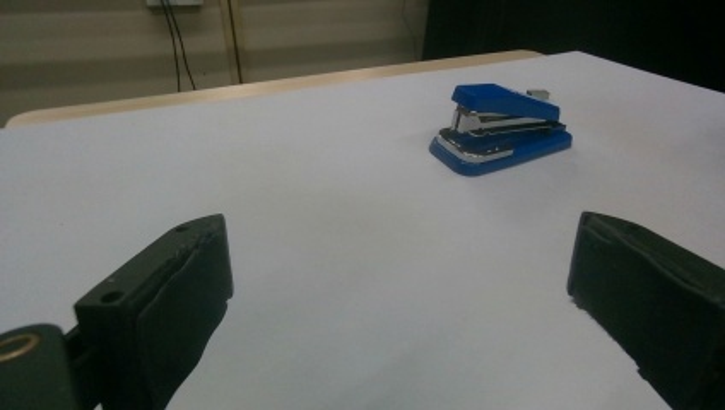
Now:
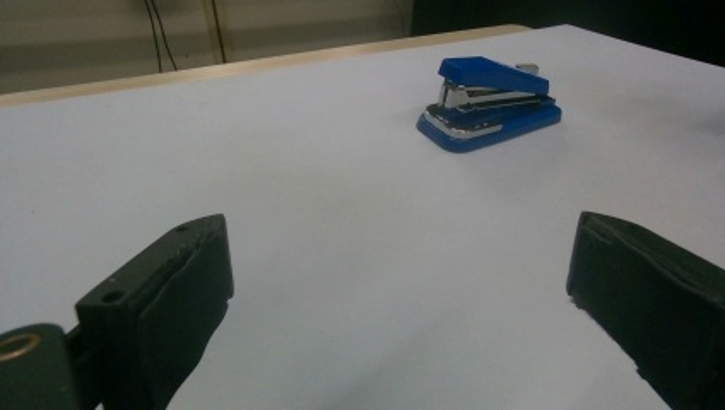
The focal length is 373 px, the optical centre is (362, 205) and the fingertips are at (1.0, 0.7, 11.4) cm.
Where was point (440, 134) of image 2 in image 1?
[452, 157]
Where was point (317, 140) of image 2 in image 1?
[330, 161]
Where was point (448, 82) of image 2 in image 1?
[461, 108]
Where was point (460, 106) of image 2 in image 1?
[472, 131]
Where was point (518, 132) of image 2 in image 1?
[530, 157]
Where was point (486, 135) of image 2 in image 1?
[498, 159]
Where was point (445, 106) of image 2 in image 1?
[457, 130]
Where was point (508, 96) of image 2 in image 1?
[520, 122]
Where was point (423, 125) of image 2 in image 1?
[435, 148]
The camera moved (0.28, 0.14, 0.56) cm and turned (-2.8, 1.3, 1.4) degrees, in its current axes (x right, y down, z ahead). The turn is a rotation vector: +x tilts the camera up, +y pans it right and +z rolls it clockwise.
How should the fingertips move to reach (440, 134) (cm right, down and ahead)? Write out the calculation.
In image 1: (452, 157)
Lens distortion: small
With the camera's turn undone = (452, 157) rotated by (2.8, -1.3, -1.4) degrees = (442, 137)
Disparity in y = 137 - 134 = 3 px, too small to triangulate
Depth by eye ≈ 29.2 cm
Right of the camera = (x - centre x) * depth / focal length = (440 - 362) * 29.2 / 373 = 6.1 cm
Down from the camera = (y - centre y) * depth / focal length = (134 - 205) * 29.2 / 373 = -5.6 cm
From the fingertips = (right, down, depth) - fingertips = (6.1, -5.6, 29.2) - (1.0, 0.7, 11.4) = (5.1, -6.3, 17.8) cm
Would closing now pinch that exact spot? no
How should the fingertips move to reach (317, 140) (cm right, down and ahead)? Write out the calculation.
In image 1: (330, 161)
Lens distortion: small
With the camera's turn undone = (330, 161) rotated by (2.8, -1.3, -1.4) degrees = (320, 143)
Disparity in x = 320 - 317 = 3 px, too small to triangulate
Depth by eye ≈ 29.4 cm
Right of the camera = (x - centre x) * depth / focal length = (317 - 362) * 29.4 / 373 = -3.5 cm
Down from the camera = (y - centre y) * depth / focal length = (140 - 205) * 29.4 / 373 = -5.1 cm
From the fingertips = (right, down, depth) - fingertips = (-3.5, -5.1, 29.4) - (1.0, 0.7, 11.4) = (-4.5, -5.8, 18.0) cm
Would closing now pinch that exact spot? no
